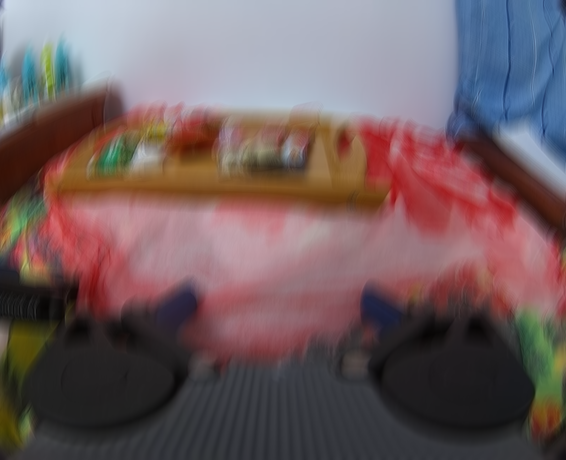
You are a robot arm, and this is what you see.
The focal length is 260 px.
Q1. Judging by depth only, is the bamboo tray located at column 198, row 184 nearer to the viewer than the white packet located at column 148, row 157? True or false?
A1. True

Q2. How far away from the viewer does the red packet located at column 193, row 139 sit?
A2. About 28.2 cm

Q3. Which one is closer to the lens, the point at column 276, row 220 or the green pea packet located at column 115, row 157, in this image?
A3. The point at column 276, row 220

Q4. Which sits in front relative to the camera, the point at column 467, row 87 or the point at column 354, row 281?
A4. The point at column 354, row 281

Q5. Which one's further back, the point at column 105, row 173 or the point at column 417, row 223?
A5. The point at column 105, row 173

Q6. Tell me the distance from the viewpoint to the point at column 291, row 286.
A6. About 16.0 cm

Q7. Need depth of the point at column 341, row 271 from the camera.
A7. About 17.0 cm

